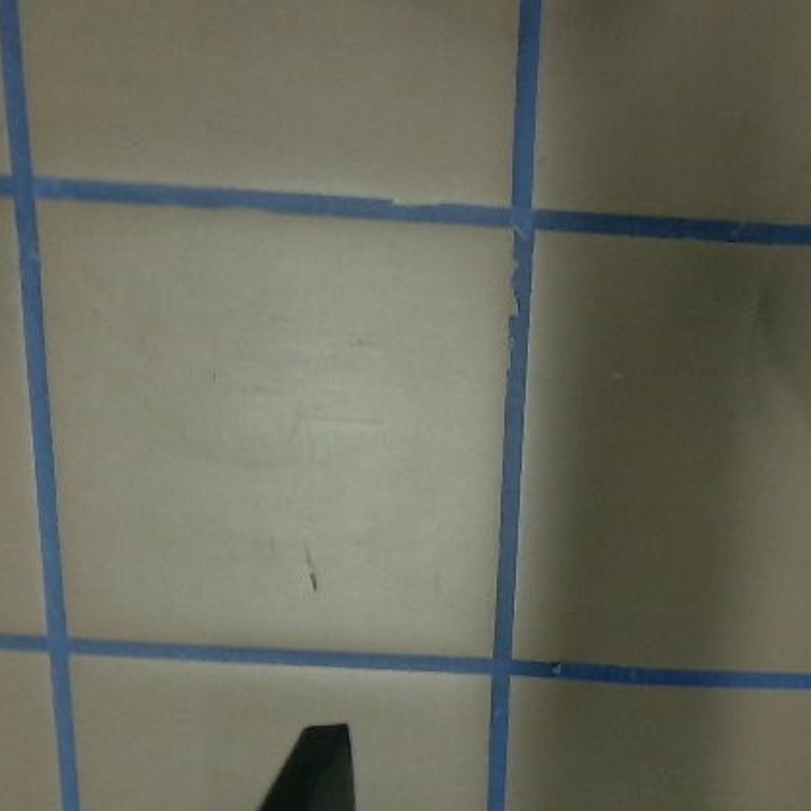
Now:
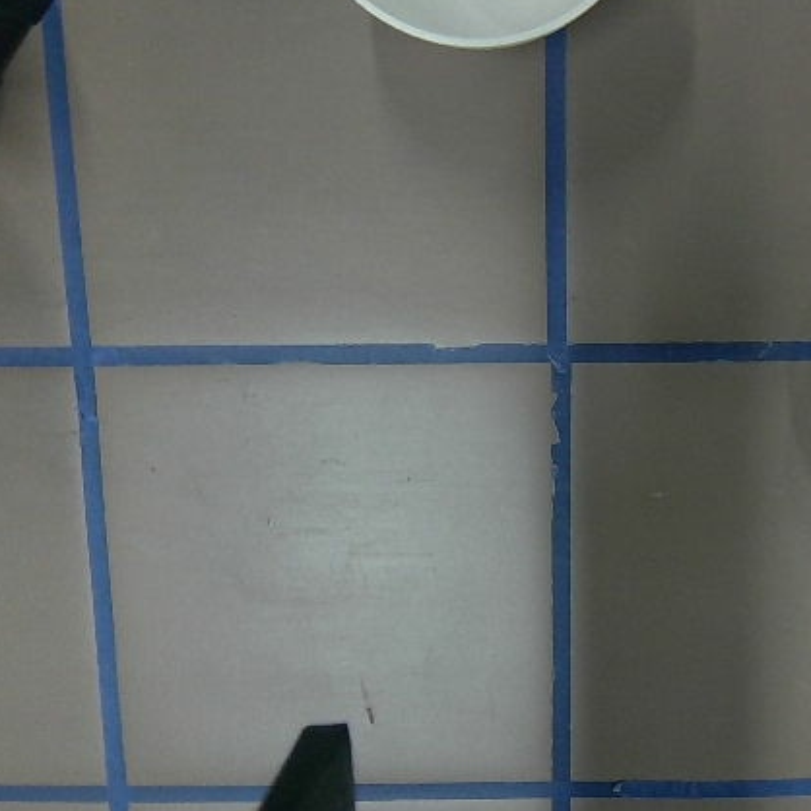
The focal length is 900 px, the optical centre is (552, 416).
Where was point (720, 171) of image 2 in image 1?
[705, 32]
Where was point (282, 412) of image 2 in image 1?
[231, 262]
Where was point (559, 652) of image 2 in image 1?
[507, 529]
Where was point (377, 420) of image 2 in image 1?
[330, 277]
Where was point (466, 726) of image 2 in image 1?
[409, 597]
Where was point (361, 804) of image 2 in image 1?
[300, 668]
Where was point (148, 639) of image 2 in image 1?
[88, 489]
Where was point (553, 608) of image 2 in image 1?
[503, 484]
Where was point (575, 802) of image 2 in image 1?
[514, 680]
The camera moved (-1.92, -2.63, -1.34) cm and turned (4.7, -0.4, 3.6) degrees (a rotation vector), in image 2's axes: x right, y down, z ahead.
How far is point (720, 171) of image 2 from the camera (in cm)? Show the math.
Same point in image 1: (705, 32)
Lens distortion: small
With the camera's turn undone = (705, 32) rotated by (-4.7, 0.4, -3.6) degrees = (685, 107)
Parallax in y = 107 - 171 = -64 px
Pixels from centre = 107 - 416 = -309 px
Depth = (focal length * move down - pixels from centre * move ahead) / parallax = (900 * (-2.63) - (-309) * (-1.34)) / (-64) = (-2367 - 414.06) / (-64) = -2781.06 / (-64) = 43.5 cm
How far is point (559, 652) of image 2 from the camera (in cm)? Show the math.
Same point in image 1: (507, 529)
Lens distortion: small
With the camera's turn undone = (507, 529) rotated by (-4.7, 0.4, -3.6) degrees = (522, 607)
Parallax in y = 607 - 652 = -45 px
Pixels from centre = 607 - 416 = 191 px
Depth = (focal length * move down - pixels from centre * move ahead) / parallax = (900 * (-2.63) - 191 * (-1.34)) / (-45) = (-2367 - (-255.94)) / (-45) = -2111.06 / (-45) = 46.9 cm
